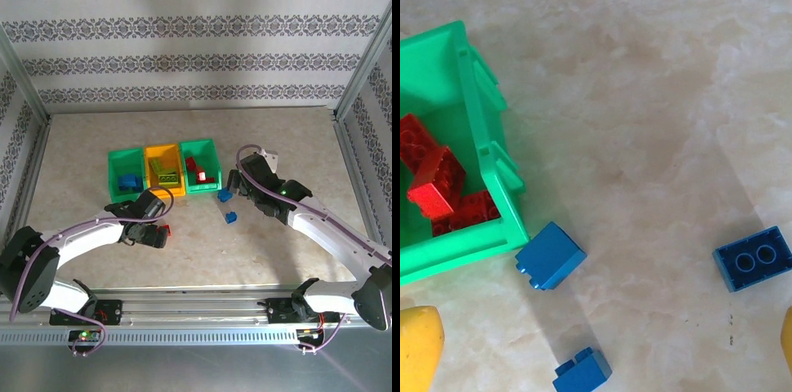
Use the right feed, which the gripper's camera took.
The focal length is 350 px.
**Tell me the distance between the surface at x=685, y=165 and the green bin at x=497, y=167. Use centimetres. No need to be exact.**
15 centimetres

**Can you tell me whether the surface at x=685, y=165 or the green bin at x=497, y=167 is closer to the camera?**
The green bin at x=497, y=167

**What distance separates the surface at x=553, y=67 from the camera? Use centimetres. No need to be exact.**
35 centimetres

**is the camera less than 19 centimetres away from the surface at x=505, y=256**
No

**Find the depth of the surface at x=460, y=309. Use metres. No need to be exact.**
0.29 metres

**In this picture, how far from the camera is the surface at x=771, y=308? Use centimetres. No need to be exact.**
25 centimetres

